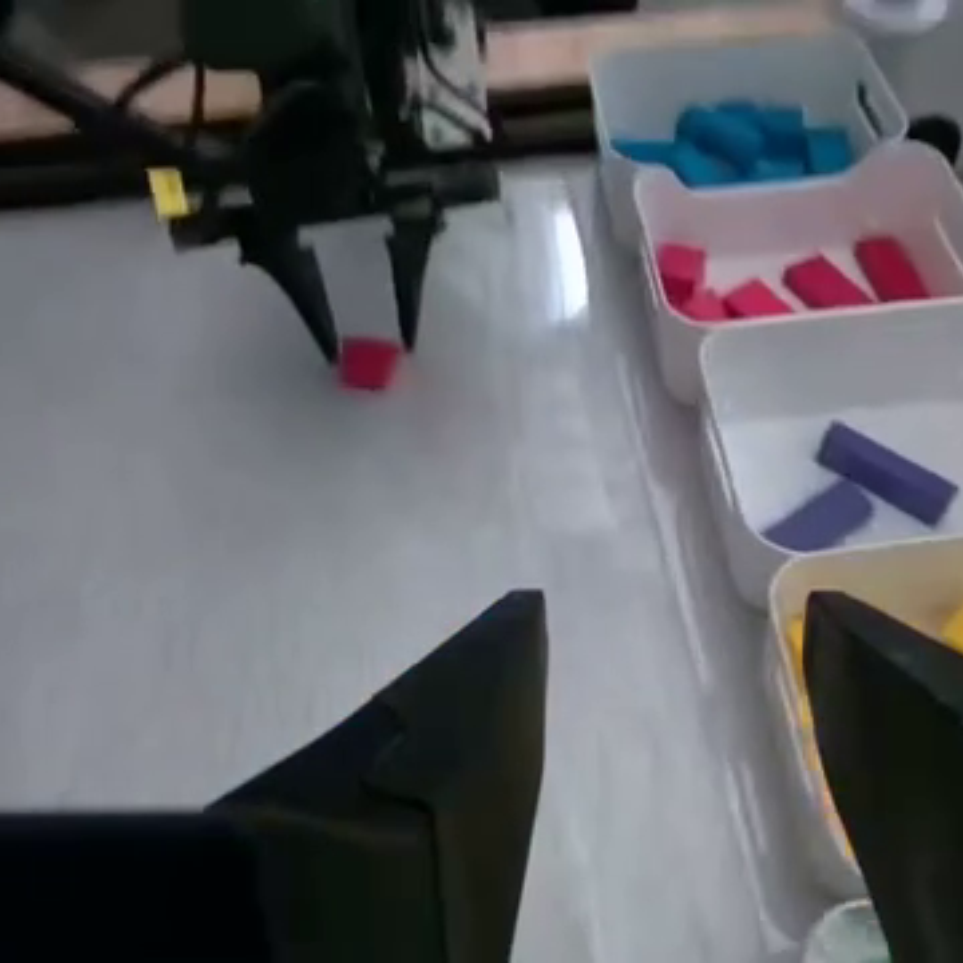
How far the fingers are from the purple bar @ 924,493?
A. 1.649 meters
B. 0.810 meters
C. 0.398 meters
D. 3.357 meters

C

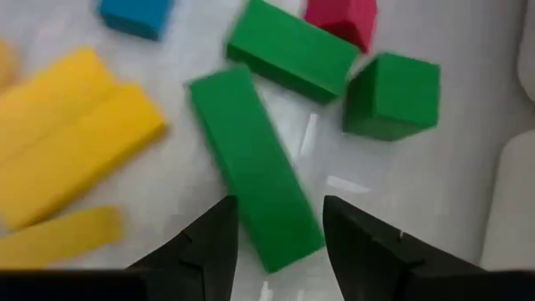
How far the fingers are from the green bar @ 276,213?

0.017 meters.

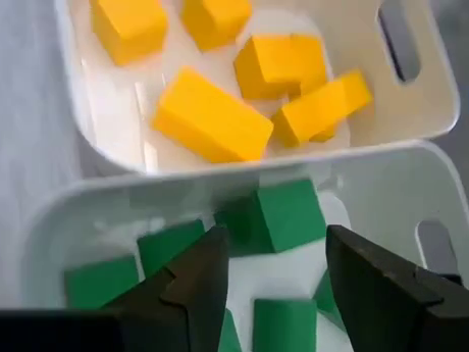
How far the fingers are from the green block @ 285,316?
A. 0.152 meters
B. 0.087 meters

B

